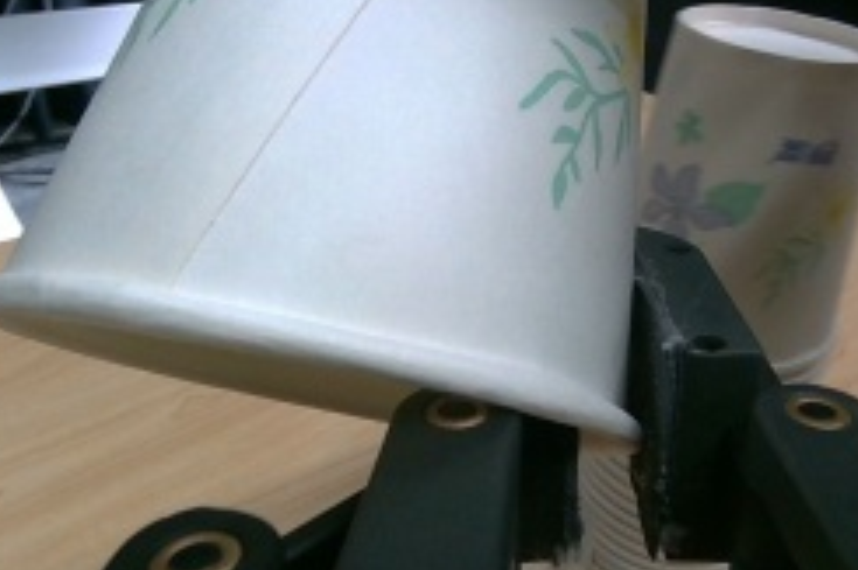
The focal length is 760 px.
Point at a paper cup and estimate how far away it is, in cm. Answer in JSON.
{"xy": [334, 229], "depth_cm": 6.9}
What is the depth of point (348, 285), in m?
0.069
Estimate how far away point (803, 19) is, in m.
0.203
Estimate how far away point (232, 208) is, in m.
0.070
